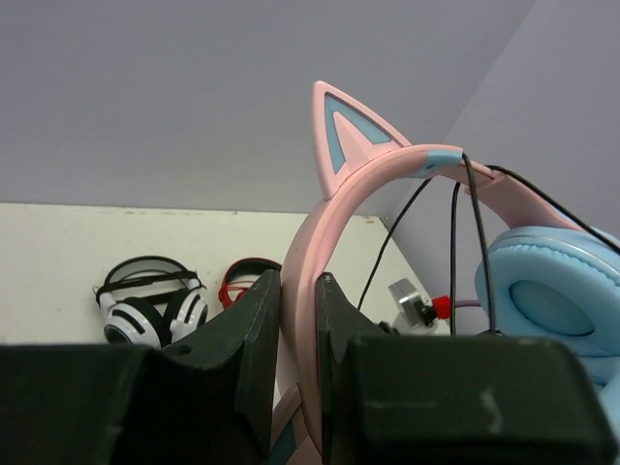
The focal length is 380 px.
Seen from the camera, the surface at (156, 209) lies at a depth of 0.802 m.
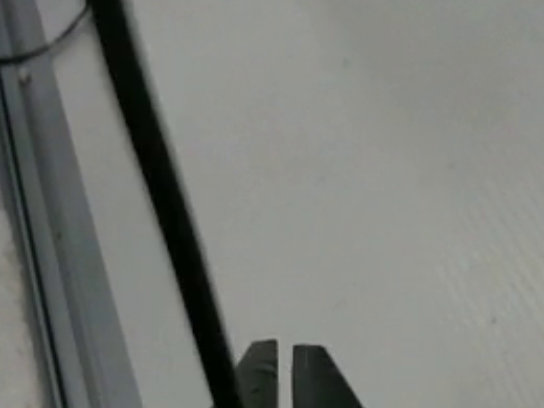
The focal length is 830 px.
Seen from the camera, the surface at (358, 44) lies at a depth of 0.410 m.
